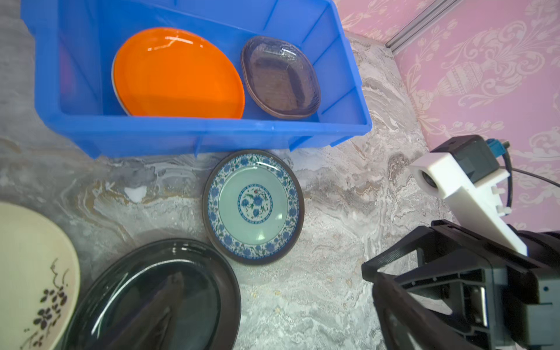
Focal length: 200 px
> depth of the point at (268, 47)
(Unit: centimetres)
34.3 centimetres
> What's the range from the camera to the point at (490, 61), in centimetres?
50.9 centimetres
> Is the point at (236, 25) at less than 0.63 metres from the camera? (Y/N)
Y
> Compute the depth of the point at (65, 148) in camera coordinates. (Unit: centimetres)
20.5 centimetres
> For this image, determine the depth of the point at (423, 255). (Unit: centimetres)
19.4 centimetres
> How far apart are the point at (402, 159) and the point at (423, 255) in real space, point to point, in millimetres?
378 millimetres
